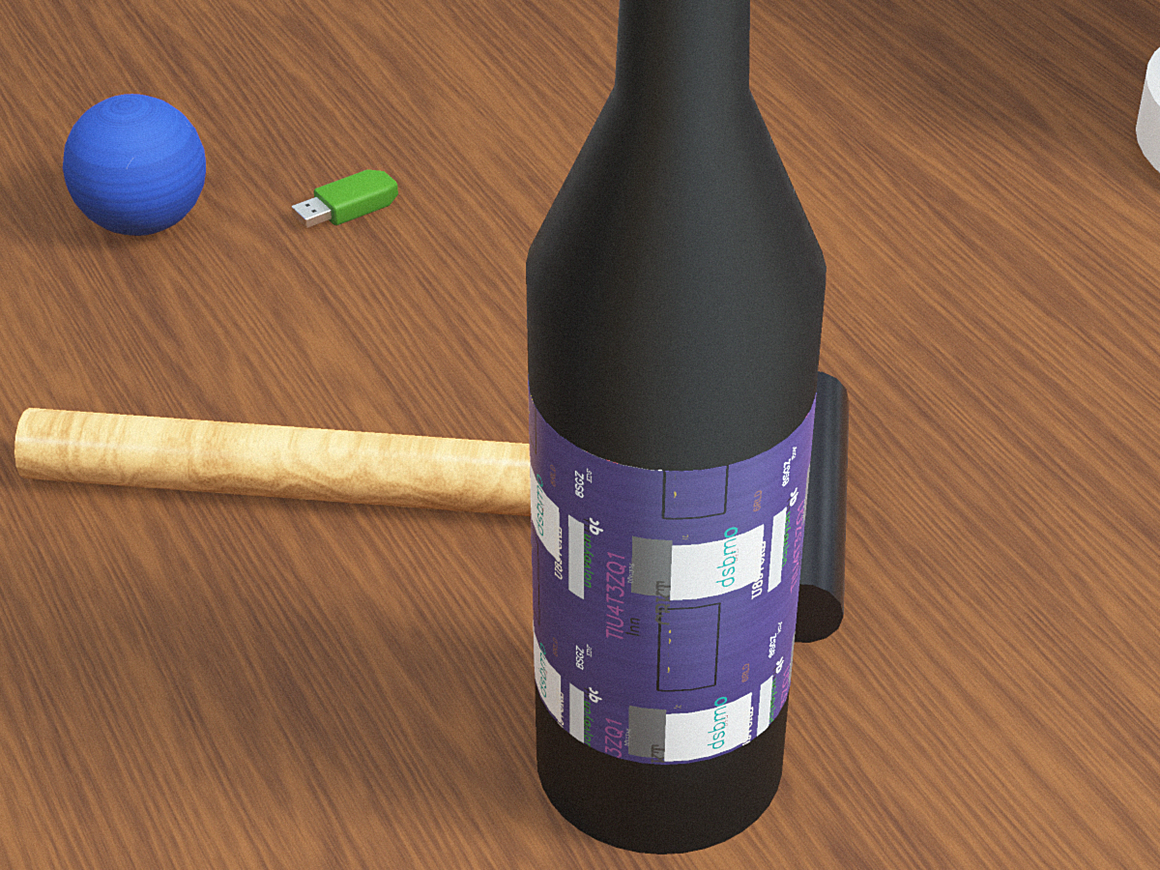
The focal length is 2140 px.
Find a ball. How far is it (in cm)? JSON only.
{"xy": [134, 164], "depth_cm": 83.7}
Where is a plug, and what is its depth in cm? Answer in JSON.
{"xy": [347, 198], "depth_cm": 87.8}
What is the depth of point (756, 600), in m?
0.575
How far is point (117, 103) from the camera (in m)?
0.847
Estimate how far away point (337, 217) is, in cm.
87.7
